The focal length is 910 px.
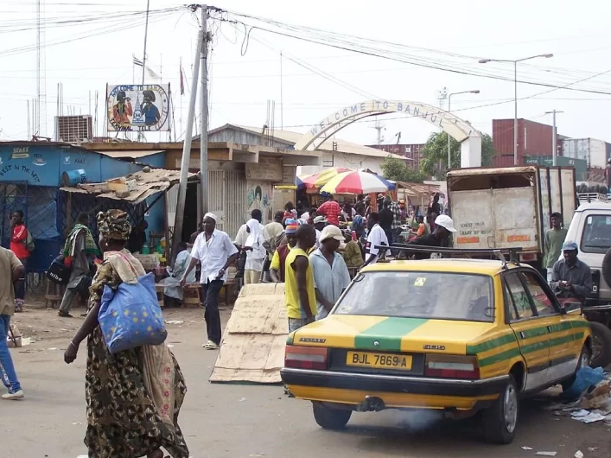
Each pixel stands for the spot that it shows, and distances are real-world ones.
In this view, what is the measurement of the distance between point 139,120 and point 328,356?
1990 centimetres

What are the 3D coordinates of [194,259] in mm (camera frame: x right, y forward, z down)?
(-1514, 12454, 420)

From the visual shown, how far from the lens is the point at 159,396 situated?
557 cm

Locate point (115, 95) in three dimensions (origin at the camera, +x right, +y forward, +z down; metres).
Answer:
(-5.44, 26.03, -3.82)

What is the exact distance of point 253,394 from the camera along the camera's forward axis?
9.55 m

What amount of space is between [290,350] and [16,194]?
12.4m

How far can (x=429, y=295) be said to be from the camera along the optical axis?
25.1ft

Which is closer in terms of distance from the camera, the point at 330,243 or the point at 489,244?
the point at 330,243

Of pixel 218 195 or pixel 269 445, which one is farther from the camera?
pixel 218 195

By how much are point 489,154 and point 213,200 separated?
1774 inches

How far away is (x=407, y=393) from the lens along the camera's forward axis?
6746 millimetres

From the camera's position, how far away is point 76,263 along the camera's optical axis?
15971 mm

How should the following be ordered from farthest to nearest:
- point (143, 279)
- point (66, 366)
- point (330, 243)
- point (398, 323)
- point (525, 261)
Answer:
point (525, 261) > point (66, 366) > point (330, 243) > point (398, 323) > point (143, 279)

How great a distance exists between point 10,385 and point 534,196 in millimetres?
11546

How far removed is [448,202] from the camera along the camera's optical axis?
18514 mm

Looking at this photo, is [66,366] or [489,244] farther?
[489,244]

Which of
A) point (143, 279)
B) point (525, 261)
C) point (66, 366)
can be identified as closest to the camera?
point (143, 279)

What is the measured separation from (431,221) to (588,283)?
506 inches

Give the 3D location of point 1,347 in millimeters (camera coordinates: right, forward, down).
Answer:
(-2938, 8790, 1148)

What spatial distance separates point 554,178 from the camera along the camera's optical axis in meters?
18.4

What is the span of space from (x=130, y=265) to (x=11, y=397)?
4.13 m

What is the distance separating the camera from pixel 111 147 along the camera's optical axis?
2239 centimetres

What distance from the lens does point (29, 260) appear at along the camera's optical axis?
59.1 ft
